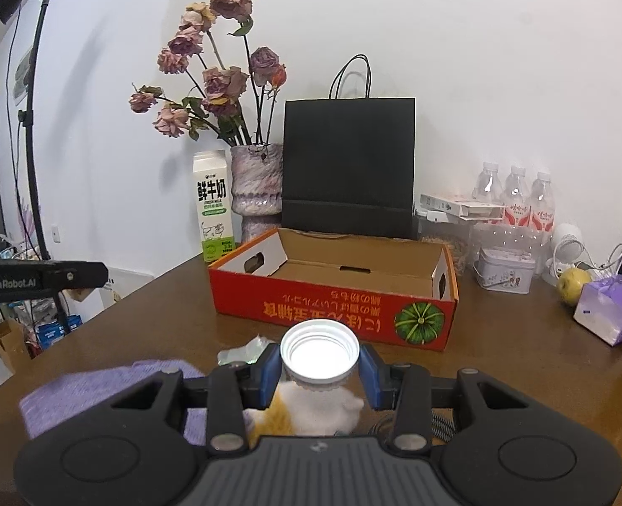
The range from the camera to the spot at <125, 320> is 41.8 cm.
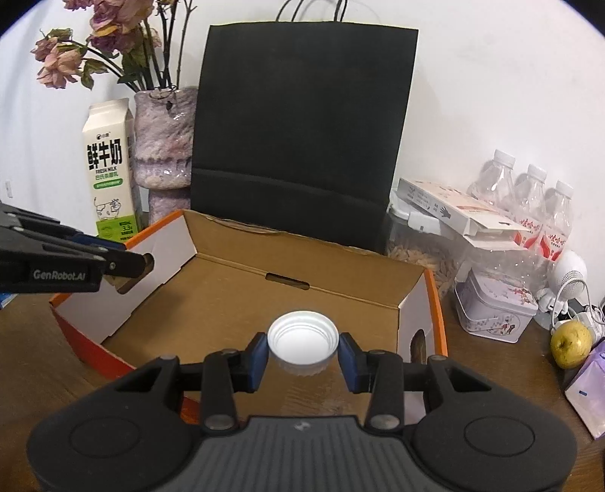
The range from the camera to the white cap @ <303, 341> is 14.1 cm.
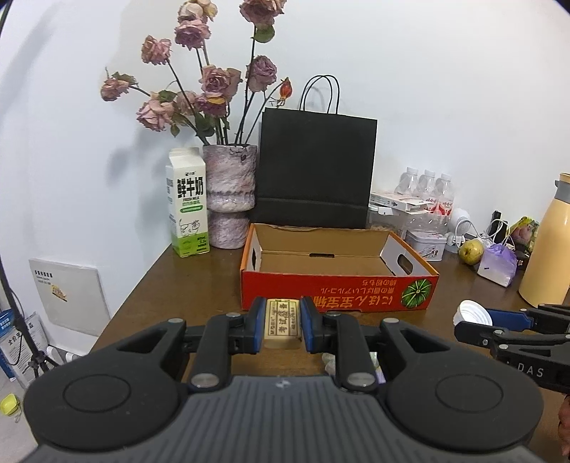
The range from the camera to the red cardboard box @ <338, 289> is 38.7 cm.
